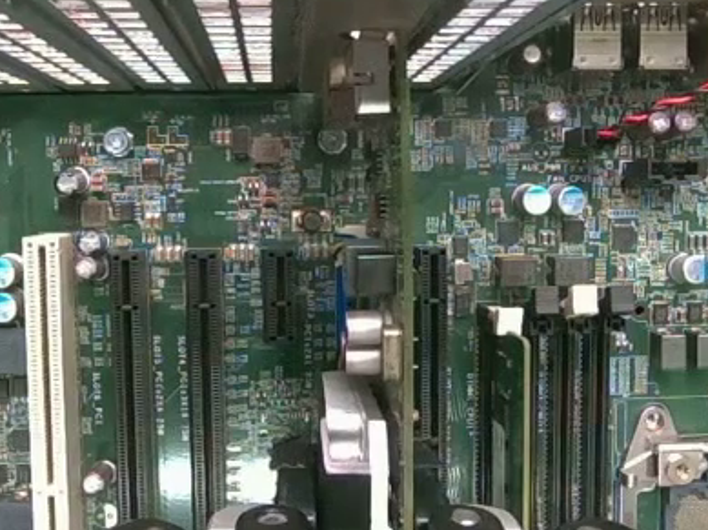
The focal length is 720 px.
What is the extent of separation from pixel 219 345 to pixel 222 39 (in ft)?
0.31

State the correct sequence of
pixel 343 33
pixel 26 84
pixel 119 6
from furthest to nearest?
pixel 26 84, pixel 343 33, pixel 119 6

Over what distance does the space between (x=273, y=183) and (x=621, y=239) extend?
3.94 inches

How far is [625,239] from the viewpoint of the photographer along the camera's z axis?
0.683 ft

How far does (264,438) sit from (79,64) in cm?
11.1

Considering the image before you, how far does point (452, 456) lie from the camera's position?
20.9cm

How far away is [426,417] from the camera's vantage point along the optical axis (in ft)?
0.66

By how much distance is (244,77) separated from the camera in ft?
0.57

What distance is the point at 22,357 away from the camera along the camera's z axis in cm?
18.8

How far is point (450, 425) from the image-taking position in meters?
0.21

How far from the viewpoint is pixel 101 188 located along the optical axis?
19.1 centimetres

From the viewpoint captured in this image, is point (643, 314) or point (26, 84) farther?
point (643, 314)

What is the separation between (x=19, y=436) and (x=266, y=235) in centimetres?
8.8

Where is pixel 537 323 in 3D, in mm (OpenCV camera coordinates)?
(49, 15, 194)

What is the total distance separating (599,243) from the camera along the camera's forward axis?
0.21 meters

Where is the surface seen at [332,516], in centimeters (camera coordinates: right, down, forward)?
(-0.4, 4.3, 12.6)

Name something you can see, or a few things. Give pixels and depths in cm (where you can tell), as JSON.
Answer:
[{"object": "slim dark gpu card", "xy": [375, 383]}, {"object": "green motherboard", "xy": [210, 166], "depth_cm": 19.4}]

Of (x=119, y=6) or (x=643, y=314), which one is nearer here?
(x=119, y=6)
